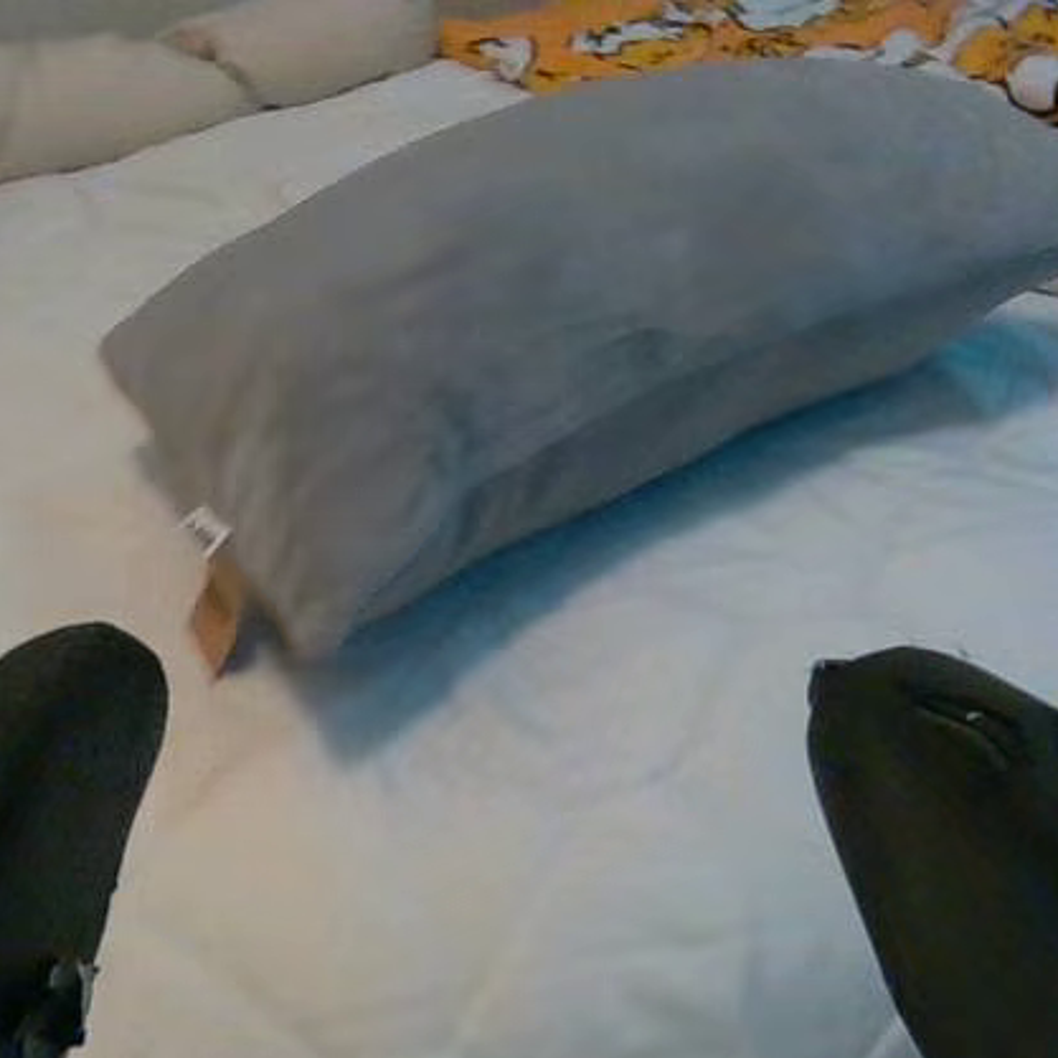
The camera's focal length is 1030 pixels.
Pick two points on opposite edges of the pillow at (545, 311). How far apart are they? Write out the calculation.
Actual size ≈ 36.9 cm
Endpoints: (182, 490), (986, 94)
Size in pixels = √((986 − 182)² + (490 − 94)²) = 896 px
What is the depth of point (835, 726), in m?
0.097
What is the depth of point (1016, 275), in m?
0.409
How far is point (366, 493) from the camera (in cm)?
33.0
